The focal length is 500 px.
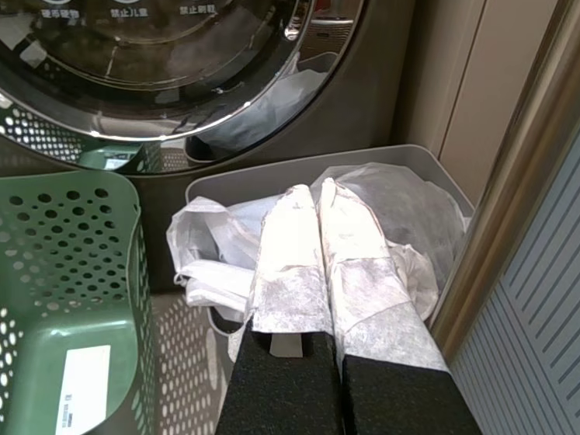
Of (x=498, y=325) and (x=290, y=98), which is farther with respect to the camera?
(x=290, y=98)

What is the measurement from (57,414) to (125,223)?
0.312 meters

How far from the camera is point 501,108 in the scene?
0.670 meters

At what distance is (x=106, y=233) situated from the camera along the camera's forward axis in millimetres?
741

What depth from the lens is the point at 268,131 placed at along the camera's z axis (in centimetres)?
66.6

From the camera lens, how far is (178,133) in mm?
645

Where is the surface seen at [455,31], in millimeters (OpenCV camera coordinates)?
(200, -225, 610)

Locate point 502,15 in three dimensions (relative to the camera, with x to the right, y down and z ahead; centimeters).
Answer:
(24.2, -23.0, 57.5)

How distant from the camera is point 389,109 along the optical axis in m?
0.711

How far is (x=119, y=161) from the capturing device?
0.667 metres

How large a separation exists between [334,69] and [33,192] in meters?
0.439

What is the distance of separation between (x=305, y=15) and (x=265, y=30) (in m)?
0.049

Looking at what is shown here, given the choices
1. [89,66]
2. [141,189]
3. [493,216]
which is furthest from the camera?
[141,189]

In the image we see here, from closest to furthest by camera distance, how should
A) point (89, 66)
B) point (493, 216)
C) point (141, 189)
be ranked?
point (493, 216) → point (89, 66) → point (141, 189)

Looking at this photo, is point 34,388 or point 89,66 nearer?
point 89,66

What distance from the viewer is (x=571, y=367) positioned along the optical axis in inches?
13.08

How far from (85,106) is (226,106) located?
174 millimetres

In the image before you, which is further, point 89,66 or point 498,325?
point 89,66

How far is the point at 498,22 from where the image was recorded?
1.903 feet

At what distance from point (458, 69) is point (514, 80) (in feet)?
0.240

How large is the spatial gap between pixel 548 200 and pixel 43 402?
0.754m

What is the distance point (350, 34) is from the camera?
598 millimetres

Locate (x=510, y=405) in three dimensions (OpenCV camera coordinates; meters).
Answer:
(0.181, 0.154, 0.414)
